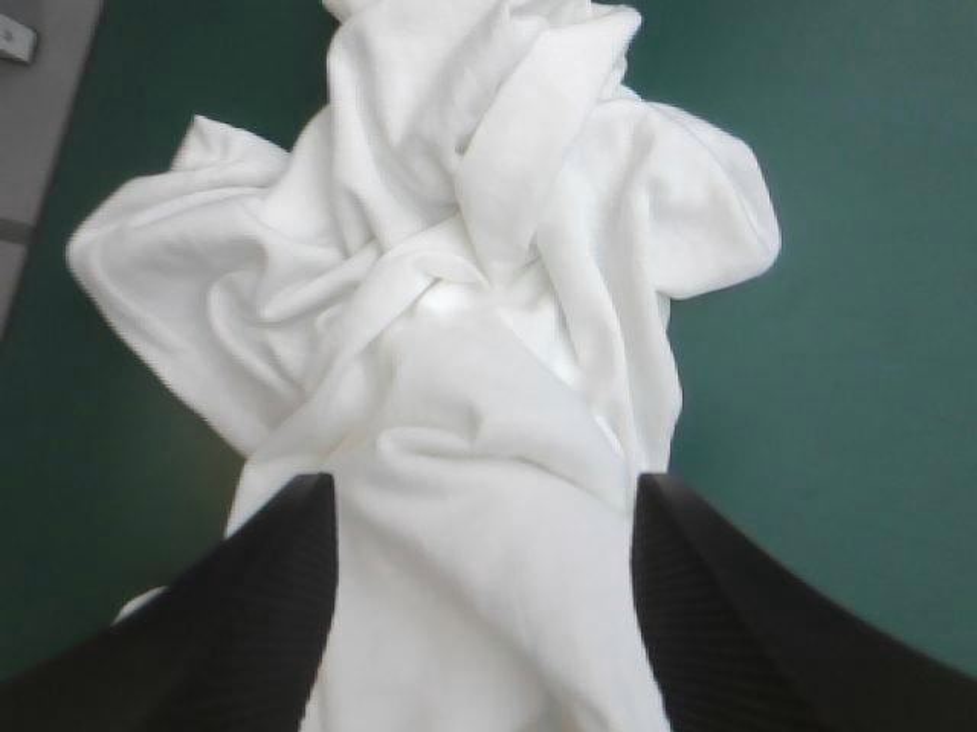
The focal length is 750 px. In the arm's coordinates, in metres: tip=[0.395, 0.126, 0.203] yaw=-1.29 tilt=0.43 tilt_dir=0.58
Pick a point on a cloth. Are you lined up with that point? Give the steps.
Cloth: at (412, 305)
Going straight down, the gripper lands at: (530, 455)
Gap right in the picture ≈ -0.035 m
Gap up in the picture ≈ 0.043 m
Picture right, in the arm's axes = (cos(yaw), sin(yaw)) = (cos(-1.29), sin(-1.29)) = (0.277, -0.961)
Picture up, in the arm's axes = (-sin(yaw), cos(yaw)) = (0.961, 0.277)
Move = gap right · picture right + gap up · picture up = -0.035 · (0.277, -0.961) + 0.043 · (0.961, 0.277) = (0.032, 0.046) m
Target = tip + move = (0.395, 0.126) + (0.032, 0.046) = (0.427, 0.172) m
Distance to move = √(0.032² + 0.046²) = 0.056 m
Lined up (within 0.02 m)? 0.056 ≥ 0.02, so no
